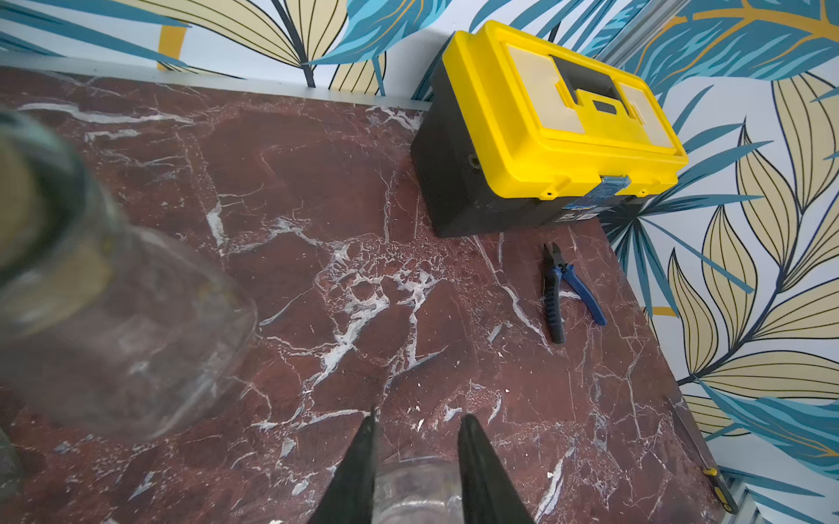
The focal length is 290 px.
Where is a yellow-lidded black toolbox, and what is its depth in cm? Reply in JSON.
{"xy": [546, 139], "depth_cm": 25.9}
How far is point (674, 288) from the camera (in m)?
0.549
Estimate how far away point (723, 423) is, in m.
0.520
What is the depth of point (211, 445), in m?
0.231
